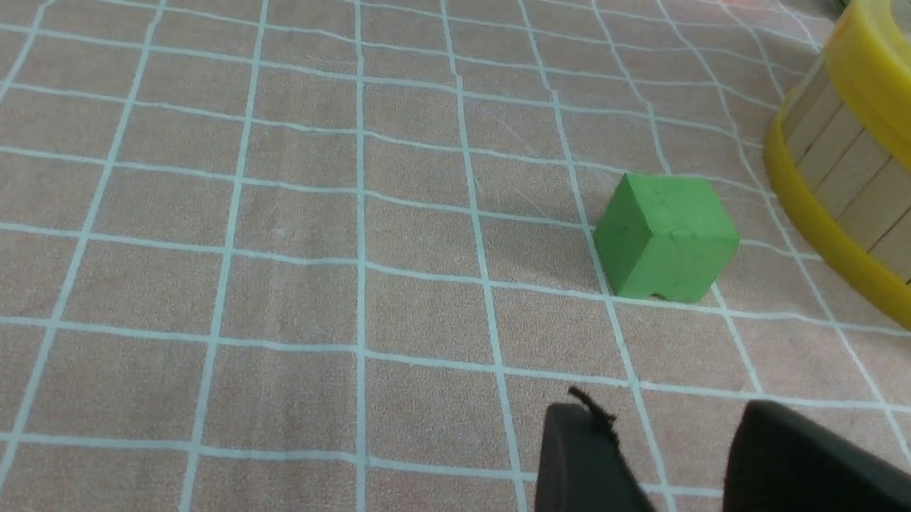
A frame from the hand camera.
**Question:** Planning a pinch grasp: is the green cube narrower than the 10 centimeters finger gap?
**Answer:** yes

